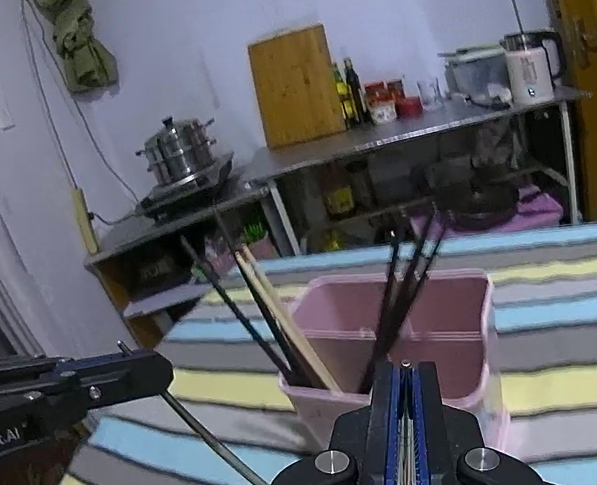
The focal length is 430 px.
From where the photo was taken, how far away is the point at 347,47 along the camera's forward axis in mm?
1575

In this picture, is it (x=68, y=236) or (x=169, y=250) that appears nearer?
(x=68, y=236)

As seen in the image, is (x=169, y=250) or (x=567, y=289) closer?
(x=567, y=289)

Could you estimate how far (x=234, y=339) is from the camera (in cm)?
57.3

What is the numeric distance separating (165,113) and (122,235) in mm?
550

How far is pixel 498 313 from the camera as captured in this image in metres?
0.42

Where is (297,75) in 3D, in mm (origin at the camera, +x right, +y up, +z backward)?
(-26, 640, -1586)

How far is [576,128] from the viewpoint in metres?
1.32

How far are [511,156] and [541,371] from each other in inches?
57.18

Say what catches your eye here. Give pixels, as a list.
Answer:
- thin stick [214,441]

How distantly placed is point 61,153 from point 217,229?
70.7 centimetres

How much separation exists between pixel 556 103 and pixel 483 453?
56.46 inches

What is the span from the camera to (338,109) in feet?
5.23

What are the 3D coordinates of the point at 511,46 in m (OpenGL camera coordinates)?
(0.649, 0.651, -1.163)

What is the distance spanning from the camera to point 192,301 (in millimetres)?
1564

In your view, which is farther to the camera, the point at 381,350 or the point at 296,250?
the point at 296,250

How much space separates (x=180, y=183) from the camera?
1.42 m

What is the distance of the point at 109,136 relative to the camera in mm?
1747
